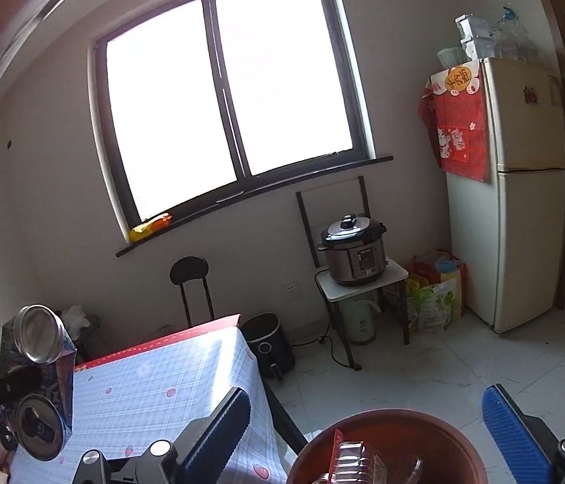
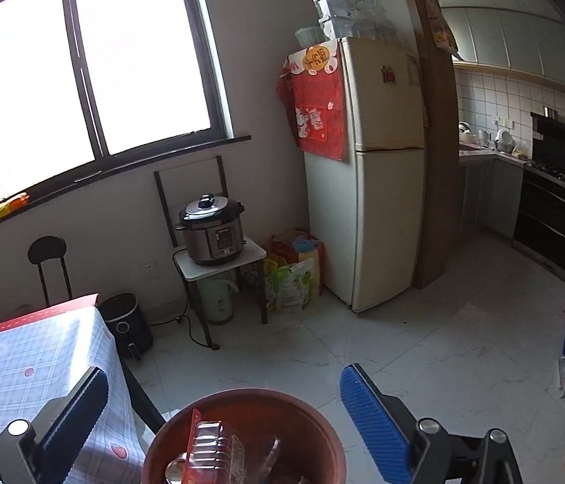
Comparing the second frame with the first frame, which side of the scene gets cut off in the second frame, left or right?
Left.
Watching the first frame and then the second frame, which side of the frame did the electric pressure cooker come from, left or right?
Right.
